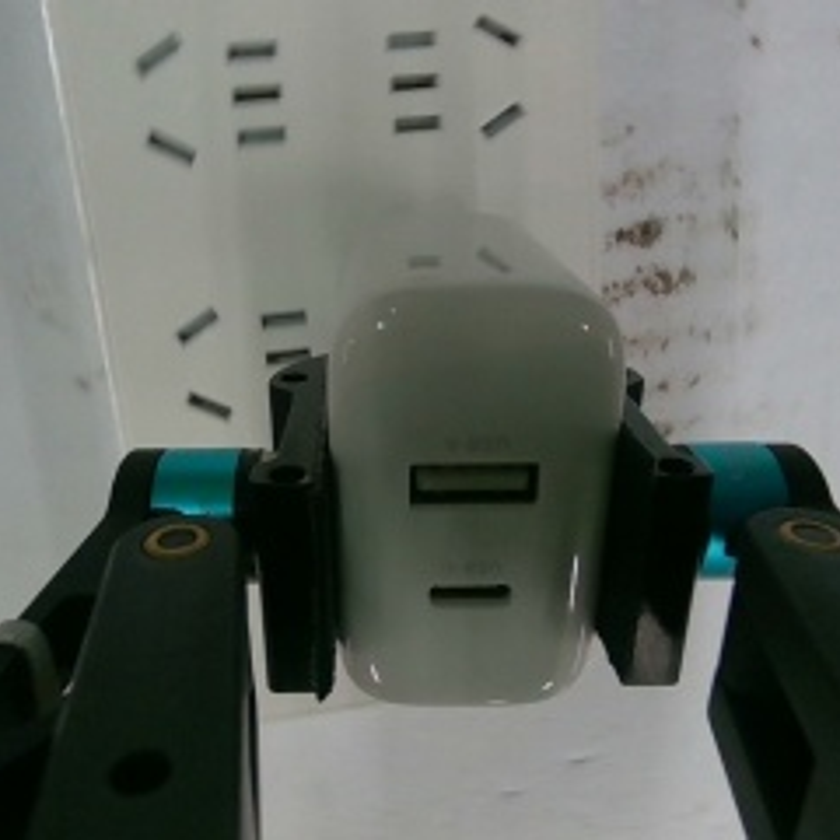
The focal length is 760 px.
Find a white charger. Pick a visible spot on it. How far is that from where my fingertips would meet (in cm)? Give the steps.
Where the fingertips would meet: pixel (432, 478), depth ≈ 11.2 cm
White charger: pixel (474, 358), depth ≈ 8.5 cm
Forward = object depth − fingertip depth = 8.5 − 11.2 = -2.7 cm
Right of the fingertips ≈ 0.2 cm
Down from the fingertips ≈ -1.5 cm
Total distance = √(forward² + right² + down²) = √((-2.7)² + 0.2² + (-1.5)²) = 3.1 cm
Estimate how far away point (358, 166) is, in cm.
12.4
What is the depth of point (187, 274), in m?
0.124
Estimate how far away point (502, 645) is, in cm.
9.7
